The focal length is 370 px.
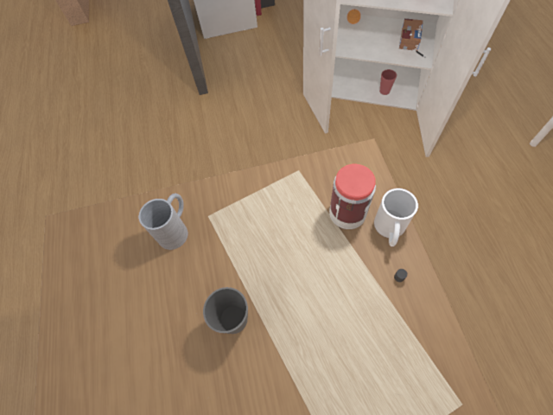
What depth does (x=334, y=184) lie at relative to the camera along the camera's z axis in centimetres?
72.0

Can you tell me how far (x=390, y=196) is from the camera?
76.7 centimetres

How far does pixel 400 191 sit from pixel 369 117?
42.77 inches

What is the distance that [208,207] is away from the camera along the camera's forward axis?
2.818 feet

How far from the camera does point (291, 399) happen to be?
669 millimetres

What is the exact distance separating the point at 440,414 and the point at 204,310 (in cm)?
44.4

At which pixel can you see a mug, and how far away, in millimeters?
(397, 207), 806 millimeters

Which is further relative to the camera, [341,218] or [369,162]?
[369,162]

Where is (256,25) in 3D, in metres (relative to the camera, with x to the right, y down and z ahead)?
(-0.112, -1.003, 2.065)

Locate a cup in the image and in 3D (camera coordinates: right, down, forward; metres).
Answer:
(225, 310), at (-0.100, 0.205, 0.744)

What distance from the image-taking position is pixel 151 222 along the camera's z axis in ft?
2.590

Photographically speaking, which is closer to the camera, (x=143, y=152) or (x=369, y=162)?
(x=369, y=162)

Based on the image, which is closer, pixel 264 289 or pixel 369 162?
pixel 264 289

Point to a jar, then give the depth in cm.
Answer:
(352,195), 68.7 cm

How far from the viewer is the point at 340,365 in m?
0.689

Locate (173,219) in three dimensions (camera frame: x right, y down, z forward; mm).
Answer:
(-204, 23, 738)

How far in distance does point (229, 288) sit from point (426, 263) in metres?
0.404

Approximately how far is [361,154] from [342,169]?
0.209m

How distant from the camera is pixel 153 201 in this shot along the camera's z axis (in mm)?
750

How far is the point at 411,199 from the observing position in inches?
29.28
